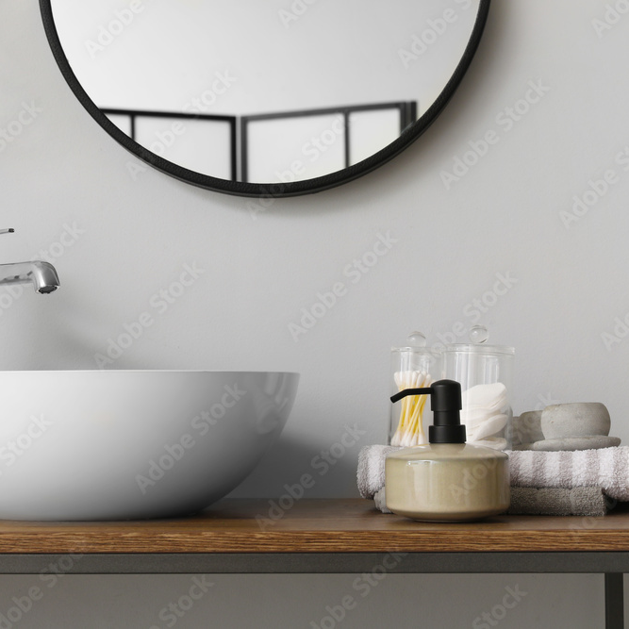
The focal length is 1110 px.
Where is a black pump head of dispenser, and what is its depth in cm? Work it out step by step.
Location: (441, 410)
Edge pixels: (428, 387), (459, 442)
Apparent span = √((459 - 428)² + (442 - 387)²) = 63 px
Real span ≈ 5.8 cm
Depth = focal length × real span / apparent span = 1110 × 5.8 / 63 = 102.2 cm
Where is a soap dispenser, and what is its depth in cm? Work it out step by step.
Location: (446, 467)
Edge pixels: (423, 388), (461, 520)
Apparent span = √((461 - 423)² + (520 - 388)²) = 137 px
Real span ≈ 12.3 cm
Depth = focal length × real span / apparent span = 1110 × 12.3 / 137 = 99.7 cm
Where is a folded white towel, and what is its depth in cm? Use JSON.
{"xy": [552, 471], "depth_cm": 107.2}
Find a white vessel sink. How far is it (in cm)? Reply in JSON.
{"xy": [78, 438], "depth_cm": 99.7}
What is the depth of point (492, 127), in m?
1.336
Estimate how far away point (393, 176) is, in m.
1.339
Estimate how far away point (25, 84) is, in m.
1.350
